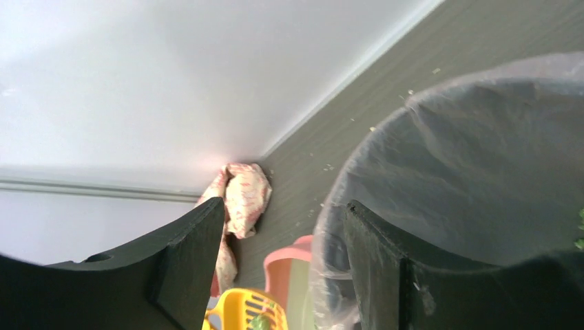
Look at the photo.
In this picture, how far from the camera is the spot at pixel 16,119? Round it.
60 cm.
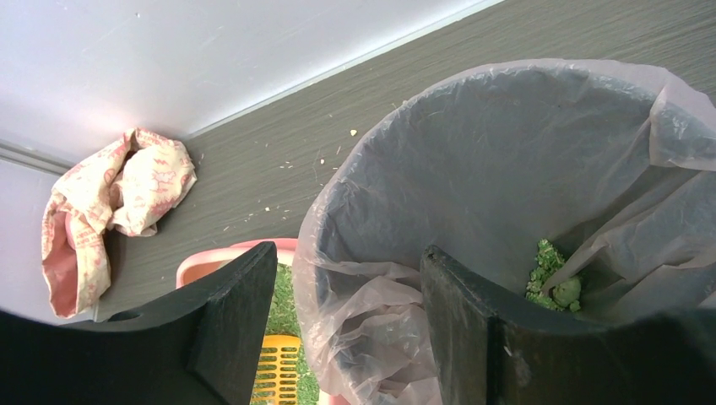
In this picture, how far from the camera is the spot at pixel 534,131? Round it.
24 cm.
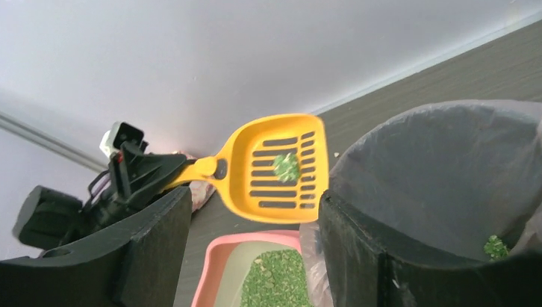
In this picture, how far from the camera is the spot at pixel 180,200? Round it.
13 cm.
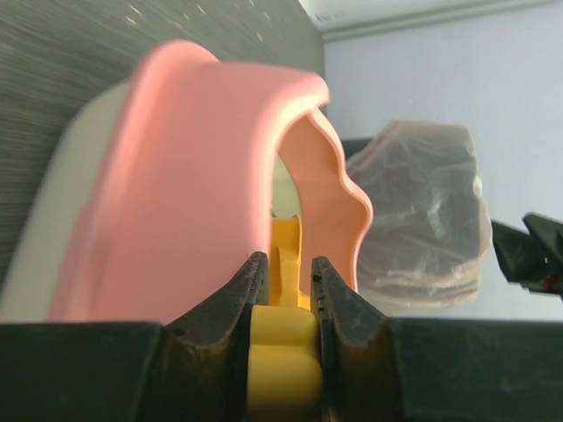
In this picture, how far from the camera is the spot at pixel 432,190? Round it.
40 cm.
